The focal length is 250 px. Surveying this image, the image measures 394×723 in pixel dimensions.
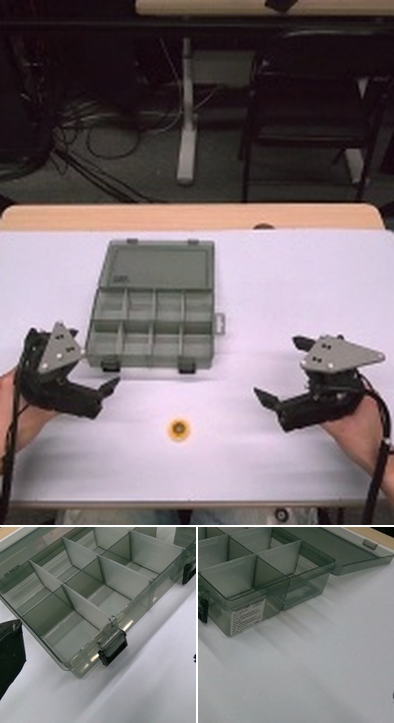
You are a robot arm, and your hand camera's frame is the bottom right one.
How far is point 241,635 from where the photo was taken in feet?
0.712

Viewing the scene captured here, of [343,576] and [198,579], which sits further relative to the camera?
[343,576]

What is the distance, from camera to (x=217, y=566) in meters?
0.215

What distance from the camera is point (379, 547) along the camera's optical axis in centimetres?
39.0

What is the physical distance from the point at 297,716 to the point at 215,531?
0.217 meters

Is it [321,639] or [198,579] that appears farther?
[321,639]

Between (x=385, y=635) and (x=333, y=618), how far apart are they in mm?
51

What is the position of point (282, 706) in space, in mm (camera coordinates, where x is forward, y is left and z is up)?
(176, 10, -58)

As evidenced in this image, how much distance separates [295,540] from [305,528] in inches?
5.31

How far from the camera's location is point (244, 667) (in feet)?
0.635

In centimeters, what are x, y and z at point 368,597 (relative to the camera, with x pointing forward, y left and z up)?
(29.9, -7.8, 3.0)

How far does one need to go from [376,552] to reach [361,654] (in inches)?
8.13

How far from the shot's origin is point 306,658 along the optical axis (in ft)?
0.701

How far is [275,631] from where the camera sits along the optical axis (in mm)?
230

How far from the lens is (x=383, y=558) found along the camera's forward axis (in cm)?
35.7

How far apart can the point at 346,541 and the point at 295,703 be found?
0.952 feet

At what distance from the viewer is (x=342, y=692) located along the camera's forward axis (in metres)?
0.197

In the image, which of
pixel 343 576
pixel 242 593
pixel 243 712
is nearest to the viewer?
pixel 243 712

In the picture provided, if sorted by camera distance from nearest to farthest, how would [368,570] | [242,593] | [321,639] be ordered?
[321,639] < [242,593] < [368,570]

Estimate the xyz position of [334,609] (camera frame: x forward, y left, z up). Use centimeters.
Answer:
(27.2, -3.8, 1.6)

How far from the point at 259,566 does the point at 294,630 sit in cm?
7.0

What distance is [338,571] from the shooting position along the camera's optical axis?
30.0cm
